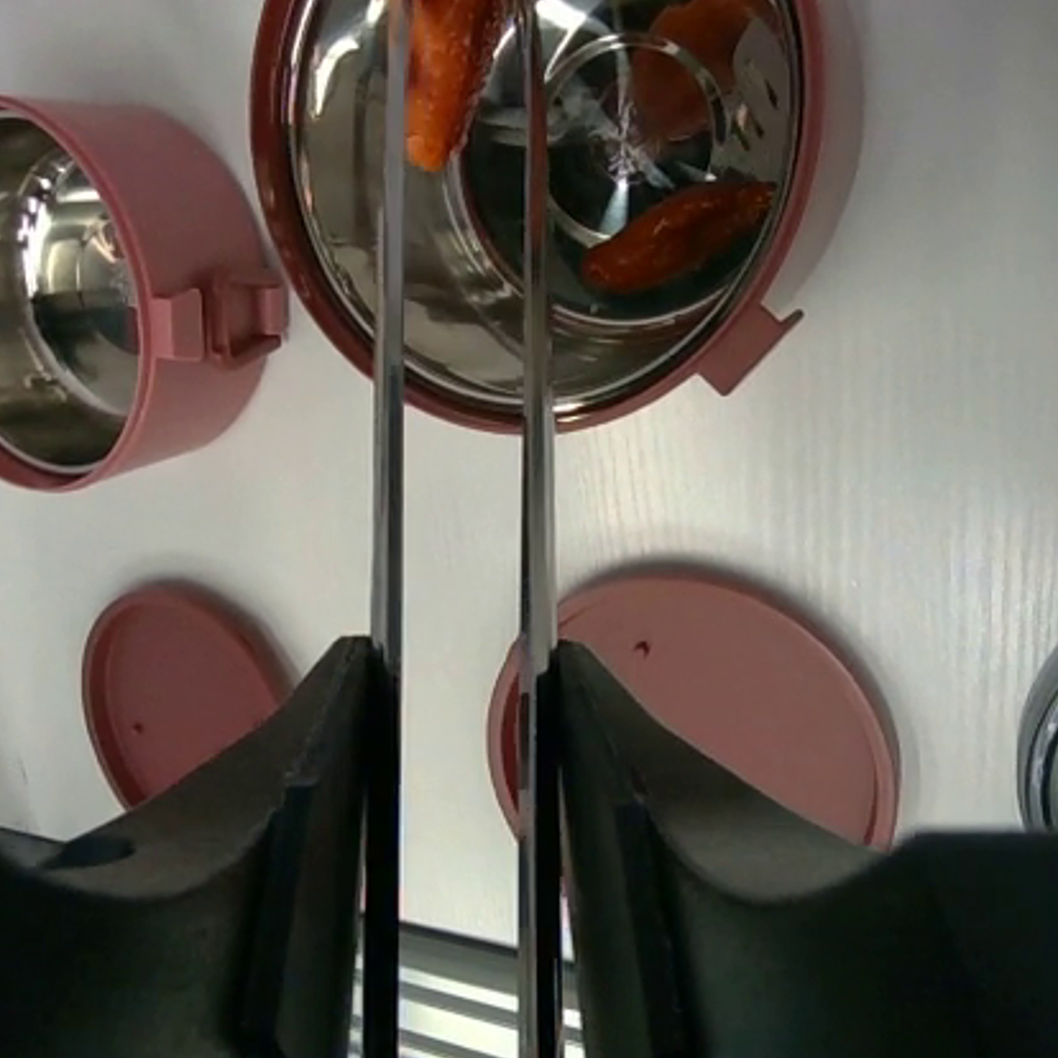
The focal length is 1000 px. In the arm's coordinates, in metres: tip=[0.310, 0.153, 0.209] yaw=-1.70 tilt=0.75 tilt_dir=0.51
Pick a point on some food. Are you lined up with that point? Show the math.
Food: pixel (683, 231)
Going straight down, the gripper lands at: (775, 428)
Offset right in the picture: about -0.026 m
Offset up in the picture: about 0.060 m
Picture right, in the arm's axes = (cos(yaw), sin(yaw)) = (cos(-1.70), sin(-1.70)) = (-0.129, -0.992)
Picture up, in the arm's axes = (-sin(yaw), cos(yaw)) = (0.992, -0.129)
Move = offset right * picture right + offset up * picture up = -0.026 * (-0.129, -0.992) + 0.060 * (0.992, -0.129) = (0.063, 0.018) m
Goal = tip + move = (0.310, 0.153) + (0.063, 0.018) = (0.373, 0.171) m
Length of the move = sqrt(0.063^2 + 0.018^2) = 0.066 m
Lined up (within 0.02 m)? 0.066 >= 0.02, so no
